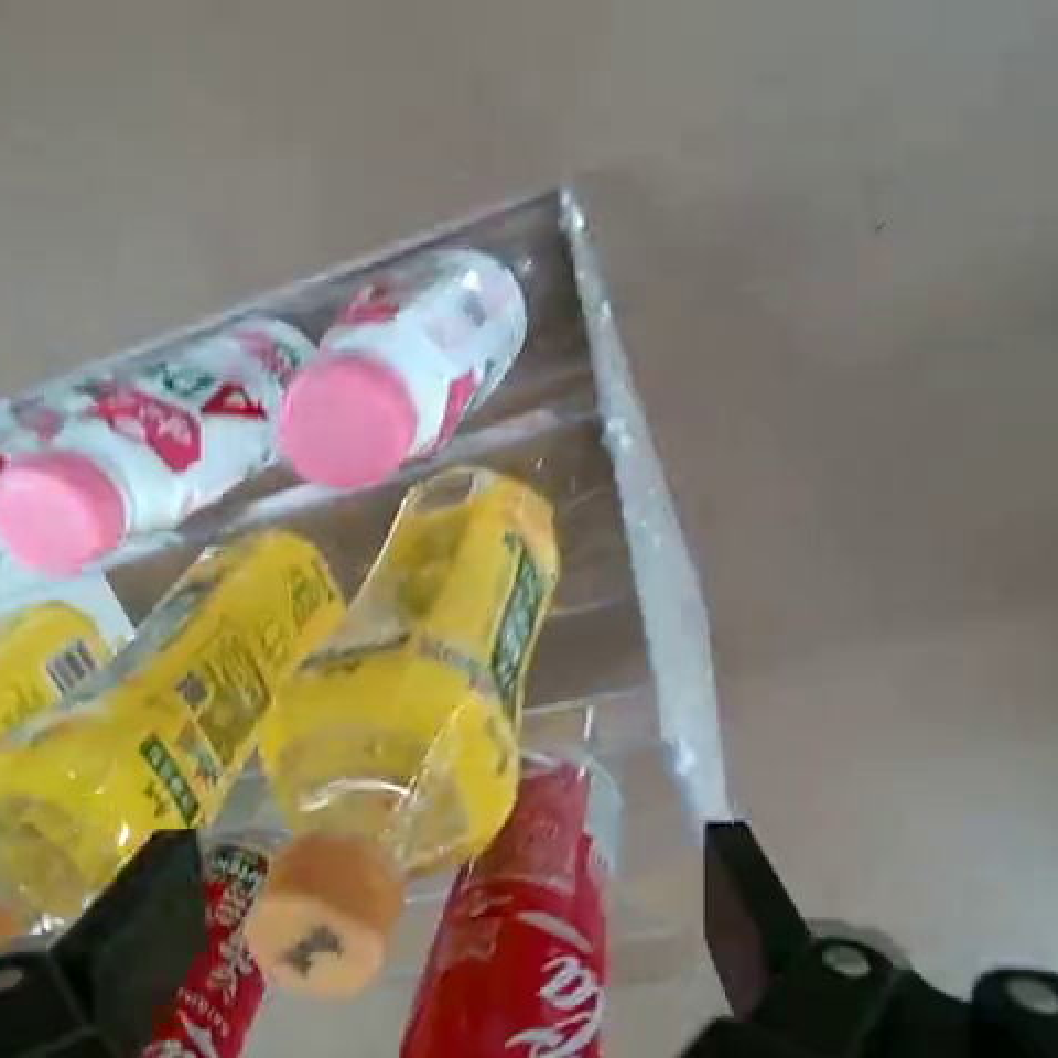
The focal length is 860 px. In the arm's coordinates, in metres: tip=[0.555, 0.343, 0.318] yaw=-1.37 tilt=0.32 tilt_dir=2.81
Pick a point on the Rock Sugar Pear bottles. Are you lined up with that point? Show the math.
Rock Sugar Pear bottles: pixel (417, 660)
Where the gripper would land: (593, 408)
Error right in the picture ≈ -0.025 m
Error up in the picture ≈ -0.002 m
Picture right, in the arm's axes = (cos(yaw), sin(yaw)) = (cos(-1.37), sin(-1.37)) = (0.199, -0.980)
Picture up, in the arm's axes = (-sin(yaw), cos(yaw)) = (0.980, 0.199)
Move = error right × picture right + error up × picture up = -0.025 × (0.199, -0.980) + (-0.002) × (0.980, 0.199) = (-0.007, 0.024) m
Target = tip + move = (0.555, 0.343) + (-0.007, 0.024) = (0.548, 0.367) m
Distance to move = √((-0.007)² + 0.024²) = 0.025 m
Lined up (within 0.02 m)? 0.025 ≥ 0.02, so no
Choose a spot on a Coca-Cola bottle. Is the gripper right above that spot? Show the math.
Coca-Cola bottle: pixel (519, 935)
Where the gripper would land: (593, 408)
Error right in the picture ≈ 0.003 m
Error up in the picture ≈ -0.075 m
Picture right, in the arm's axes = (cos(yaw), sin(yaw)) = (cos(-1.37), sin(-1.37)) = (0.199, -0.980)
Picture up, in the arm's axes = (-sin(yaw), cos(yaw)) = (0.980, 0.199)
Move = error right × picture right + error up × picture up = 0.003 × (0.199, -0.980) + (-0.075) × (0.980, 0.199) = (-0.073, -0.018) m
Target = tip + move = (0.555, 0.343) + (-0.073, -0.018) = (0.482, 0.325) m
Distance to move = √((-0.073)² + (-0.018)²) = 0.075 m
Lined up (within 0.02 m)? 0.075 ≥ 0.02, so no
